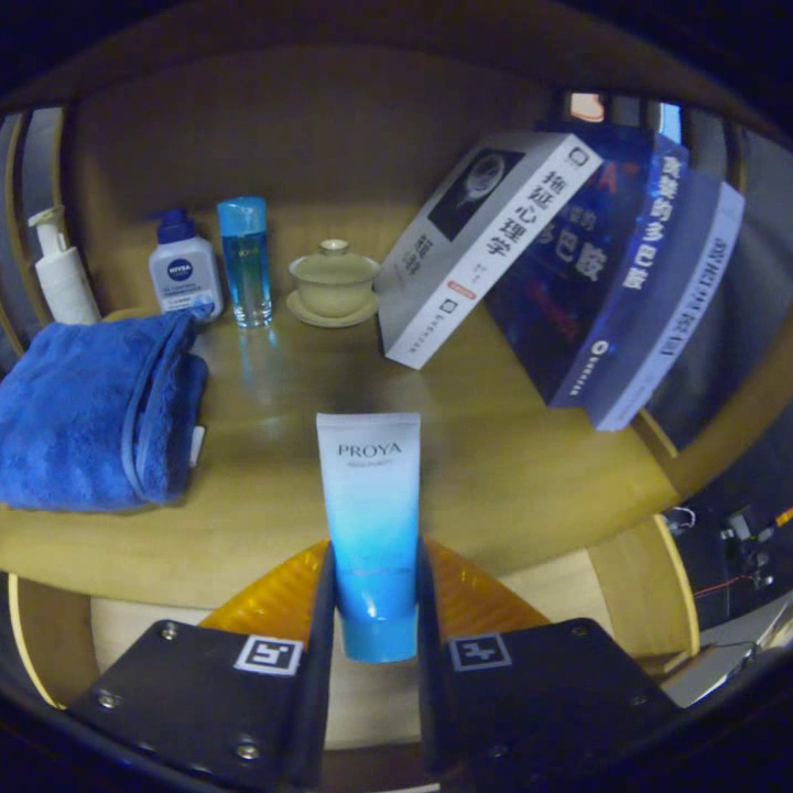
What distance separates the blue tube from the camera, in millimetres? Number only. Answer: 123
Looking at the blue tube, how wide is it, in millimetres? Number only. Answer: 33
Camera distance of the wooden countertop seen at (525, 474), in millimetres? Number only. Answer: 223
